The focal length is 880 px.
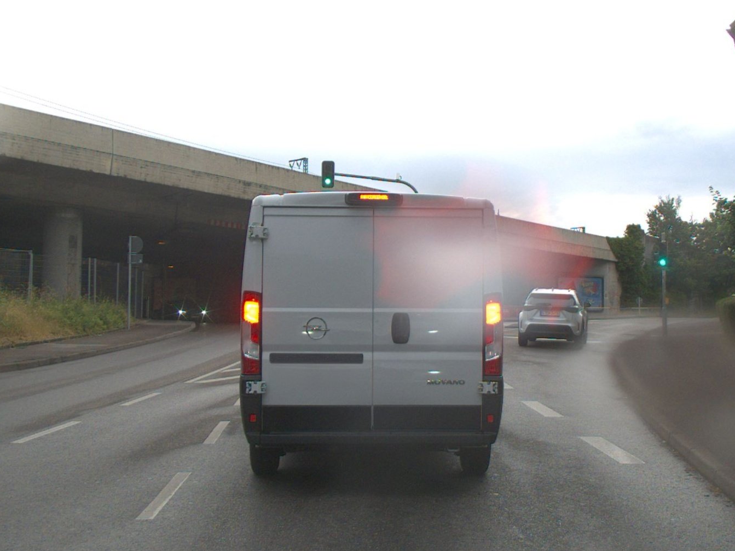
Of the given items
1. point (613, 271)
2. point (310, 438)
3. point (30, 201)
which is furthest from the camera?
point (613, 271)

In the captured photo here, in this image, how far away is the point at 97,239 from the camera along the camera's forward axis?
181ft

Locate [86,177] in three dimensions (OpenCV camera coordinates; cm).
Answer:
(-1121, -376, 3581)

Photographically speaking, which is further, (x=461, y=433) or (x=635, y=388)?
(x=635, y=388)

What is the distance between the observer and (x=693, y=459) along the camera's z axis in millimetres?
8137

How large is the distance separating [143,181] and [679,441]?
30.5 m

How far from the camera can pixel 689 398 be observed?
1150cm

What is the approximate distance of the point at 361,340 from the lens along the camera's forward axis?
6.65 meters

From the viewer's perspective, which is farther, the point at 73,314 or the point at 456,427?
the point at 73,314

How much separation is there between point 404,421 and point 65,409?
6643 millimetres

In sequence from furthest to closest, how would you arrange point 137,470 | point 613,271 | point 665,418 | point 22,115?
point 613,271 → point 22,115 → point 665,418 → point 137,470

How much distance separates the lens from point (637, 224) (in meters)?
74.2

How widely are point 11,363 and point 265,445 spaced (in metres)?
13.1

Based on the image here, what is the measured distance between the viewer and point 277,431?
6583 mm

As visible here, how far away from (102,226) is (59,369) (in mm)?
27900

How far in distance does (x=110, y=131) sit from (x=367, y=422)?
101 ft

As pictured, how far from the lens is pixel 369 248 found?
6696 mm

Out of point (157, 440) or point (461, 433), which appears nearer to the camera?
point (461, 433)

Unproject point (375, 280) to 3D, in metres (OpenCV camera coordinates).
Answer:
(0.06, 0.04, 6.67)

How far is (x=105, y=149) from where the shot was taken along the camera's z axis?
1369 inches

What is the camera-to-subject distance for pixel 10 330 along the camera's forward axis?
74.0 feet

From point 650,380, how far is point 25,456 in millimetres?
9371

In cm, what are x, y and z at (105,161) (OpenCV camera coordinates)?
(-1019, -421, 3482)
